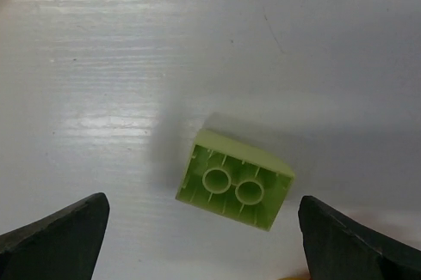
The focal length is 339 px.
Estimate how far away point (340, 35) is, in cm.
14.4
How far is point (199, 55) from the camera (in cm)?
15.4
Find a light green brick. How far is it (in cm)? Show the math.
Position in the image: (235, 181)
Edges: (187, 163), (284, 197)
Apparent span = sqrt((284 - 187)**2 + (197 - 163)**2) = 103 px
Real span ~ 4.7 cm
Distance = focal length * real span / apparent span = 339 * 4.7 / 103 = 15.5 cm
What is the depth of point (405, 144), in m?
0.158
